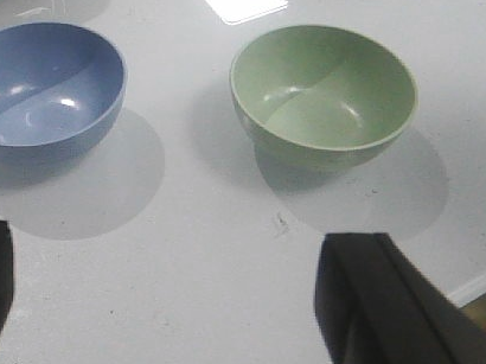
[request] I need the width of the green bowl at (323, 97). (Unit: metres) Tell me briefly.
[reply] Maybe 0.129 m.
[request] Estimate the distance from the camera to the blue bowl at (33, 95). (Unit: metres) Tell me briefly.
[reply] The depth is 0.485 m.
